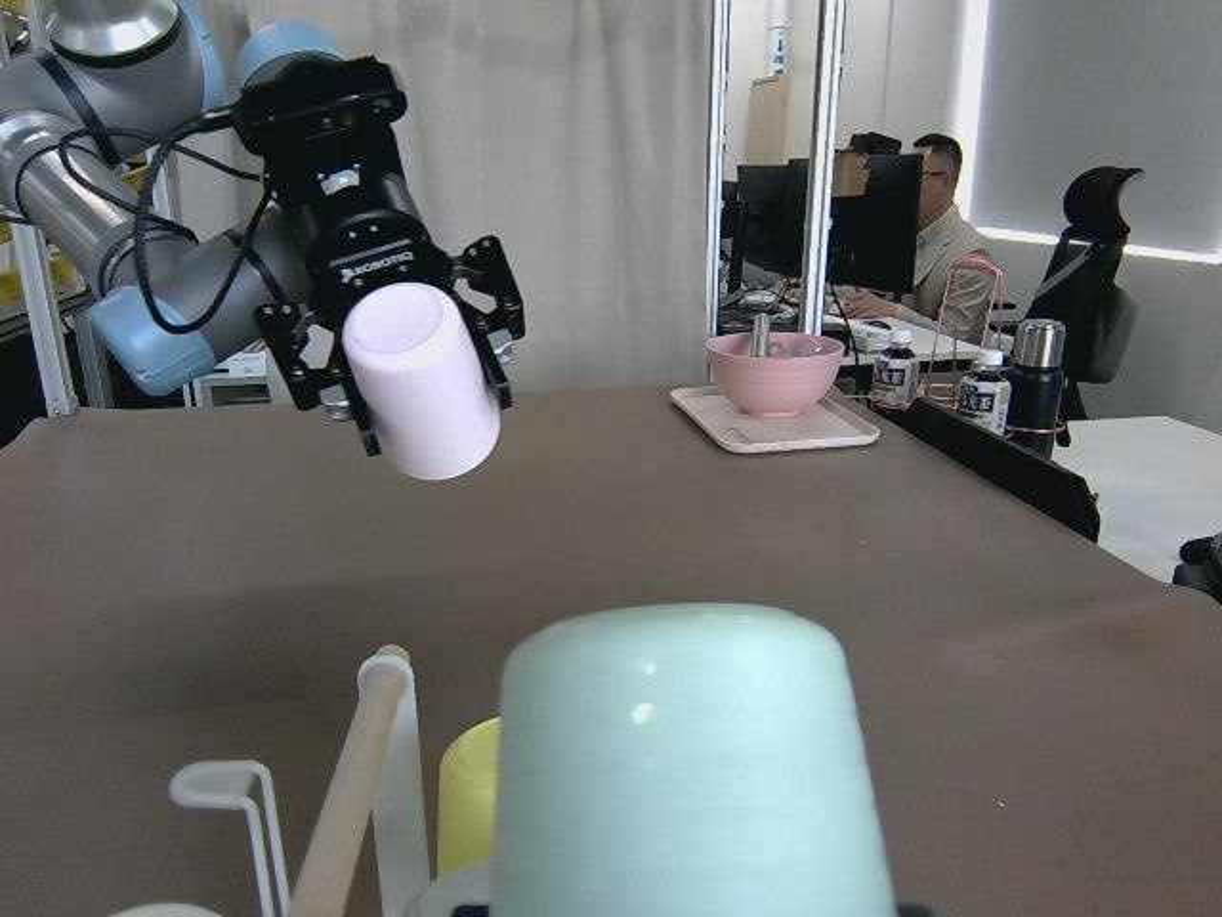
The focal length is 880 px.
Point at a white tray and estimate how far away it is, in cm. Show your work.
Location: (829, 425)
Endpoints: (689, 415), (877, 436)
Size in the image = √((877 - 689)² + (436 - 415)²) = 189 px
Real size ≈ 25.7 cm
Depth = focal length · real size / size in the image = 880 · 25.7 / 189 = 119.7 cm
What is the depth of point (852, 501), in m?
0.959
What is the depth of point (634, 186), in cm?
191.7
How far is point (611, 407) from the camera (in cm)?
132.7
